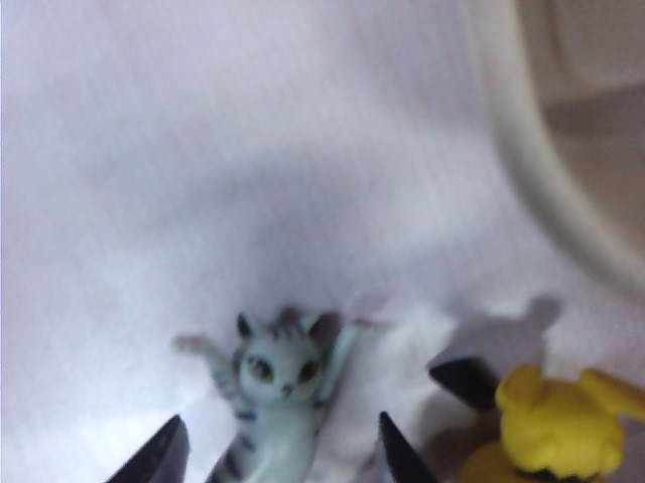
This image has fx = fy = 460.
Input: Where in the image can you see the yellow doll? Answer in JSON.
Output: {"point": [549, 424]}
Input: Do you think the surface at (160, 42) or the surface at (627, 465) is closer to the camera? Answer in JSON.
Output: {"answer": "surface at (160, 42)"}
Input: What is the distance between the camera and the surface at (511, 360), in cm? Answer in JSON.
Output: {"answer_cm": 11.2}
